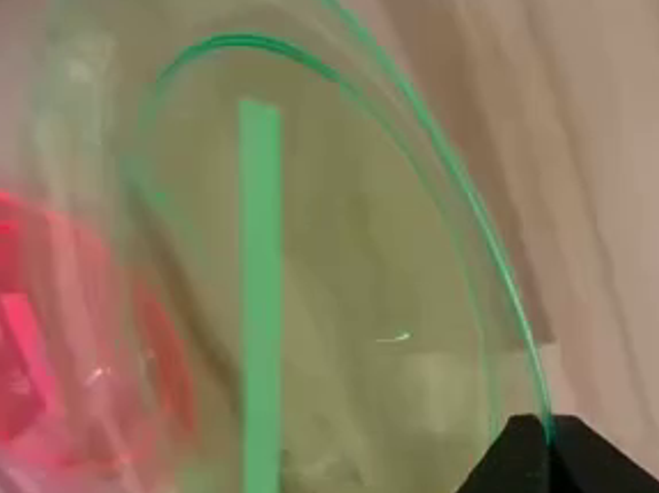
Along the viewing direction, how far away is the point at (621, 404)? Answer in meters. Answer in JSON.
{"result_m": 0.299}
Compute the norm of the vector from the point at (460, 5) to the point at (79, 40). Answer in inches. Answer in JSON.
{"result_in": 5.7}
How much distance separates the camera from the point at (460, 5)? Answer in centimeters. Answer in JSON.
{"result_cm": 26.2}
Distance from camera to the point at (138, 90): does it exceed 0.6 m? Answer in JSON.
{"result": false}
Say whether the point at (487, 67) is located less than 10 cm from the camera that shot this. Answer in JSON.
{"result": false}
